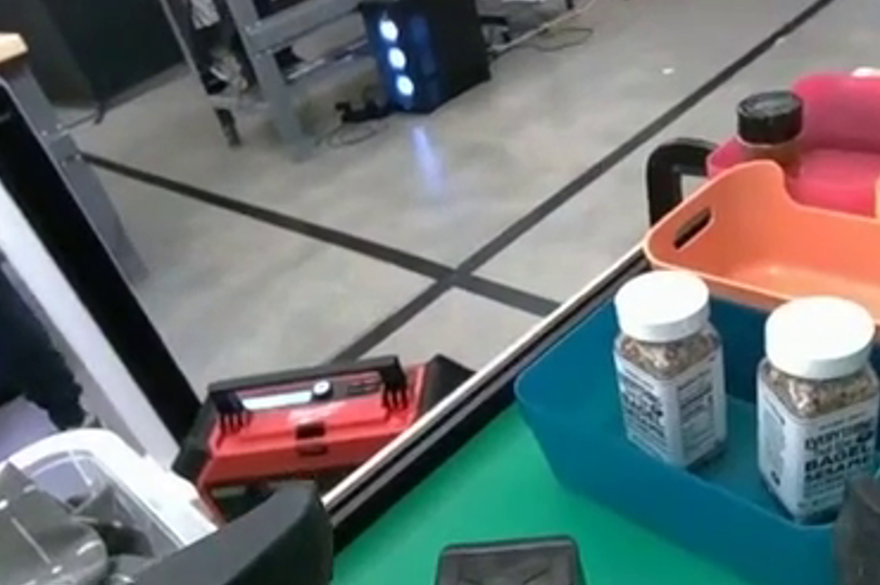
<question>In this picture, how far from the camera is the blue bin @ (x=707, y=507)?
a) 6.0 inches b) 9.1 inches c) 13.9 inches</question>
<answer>c</answer>
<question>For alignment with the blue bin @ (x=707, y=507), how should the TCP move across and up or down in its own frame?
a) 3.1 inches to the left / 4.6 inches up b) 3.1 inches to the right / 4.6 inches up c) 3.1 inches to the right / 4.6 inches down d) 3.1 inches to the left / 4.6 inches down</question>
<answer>c</answer>
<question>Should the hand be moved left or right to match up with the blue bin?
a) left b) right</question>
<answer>b</answer>
